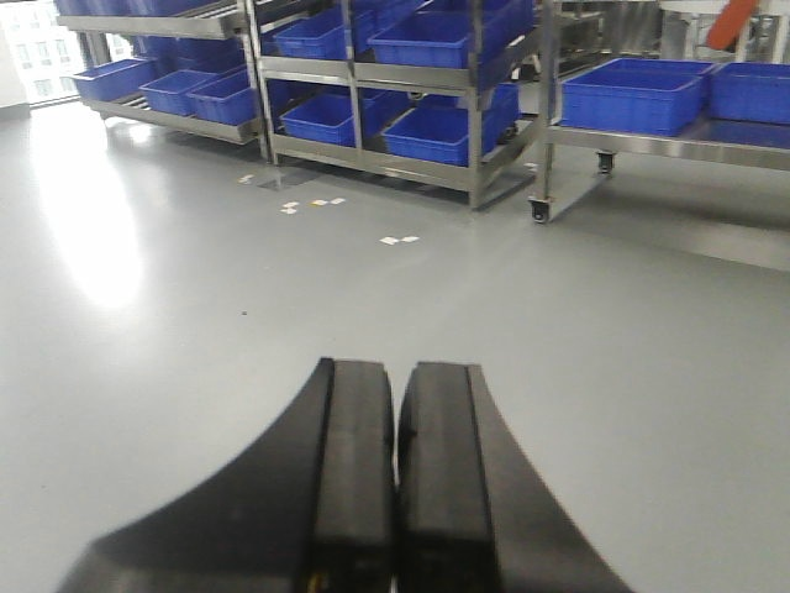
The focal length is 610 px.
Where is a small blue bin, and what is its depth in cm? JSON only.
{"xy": [657, 104], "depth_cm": 203.4}
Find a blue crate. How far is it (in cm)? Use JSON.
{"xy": [749, 92], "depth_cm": 213.2}
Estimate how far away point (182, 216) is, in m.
2.693
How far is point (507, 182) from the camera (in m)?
2.806
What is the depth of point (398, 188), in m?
2.839
